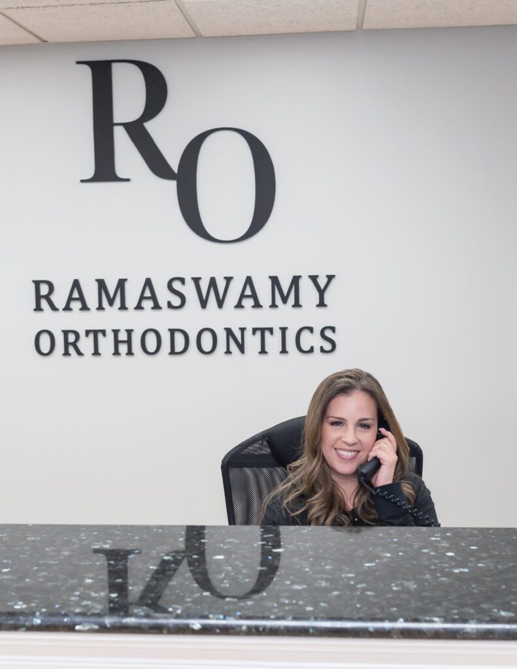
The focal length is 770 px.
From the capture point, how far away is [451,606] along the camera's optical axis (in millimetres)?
866

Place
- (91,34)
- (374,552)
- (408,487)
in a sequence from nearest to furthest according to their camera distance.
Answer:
(374,552) < (408,487) < (91,34)

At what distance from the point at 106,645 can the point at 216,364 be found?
290 centimetres

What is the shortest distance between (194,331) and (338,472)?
165 centimetres

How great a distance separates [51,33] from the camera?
353 centimetres

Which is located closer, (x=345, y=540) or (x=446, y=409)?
(x=345, y=540)

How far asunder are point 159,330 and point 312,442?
167 centimetres

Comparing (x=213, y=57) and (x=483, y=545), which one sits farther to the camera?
(x=213, y=57)

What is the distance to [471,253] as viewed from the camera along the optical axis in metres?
3.63

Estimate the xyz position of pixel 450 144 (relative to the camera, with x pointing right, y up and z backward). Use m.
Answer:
(0.90, 0.90, -3.61)

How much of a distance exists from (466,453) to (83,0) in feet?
8.67

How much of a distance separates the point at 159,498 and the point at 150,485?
84 mm

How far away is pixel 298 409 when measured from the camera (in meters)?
3.74

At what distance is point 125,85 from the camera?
370 cm

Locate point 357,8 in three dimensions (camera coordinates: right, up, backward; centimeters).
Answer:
(42, 139, -327)

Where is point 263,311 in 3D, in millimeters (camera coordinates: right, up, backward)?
(25, 110, -3725)

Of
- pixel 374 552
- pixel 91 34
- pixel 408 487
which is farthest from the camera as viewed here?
pixel 91 34

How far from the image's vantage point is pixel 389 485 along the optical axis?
2.10 meters

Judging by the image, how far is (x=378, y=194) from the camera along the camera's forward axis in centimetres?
365

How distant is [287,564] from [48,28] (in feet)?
10.2

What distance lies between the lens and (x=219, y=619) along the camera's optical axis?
2.79 feet

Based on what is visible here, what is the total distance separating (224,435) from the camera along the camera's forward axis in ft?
12.4
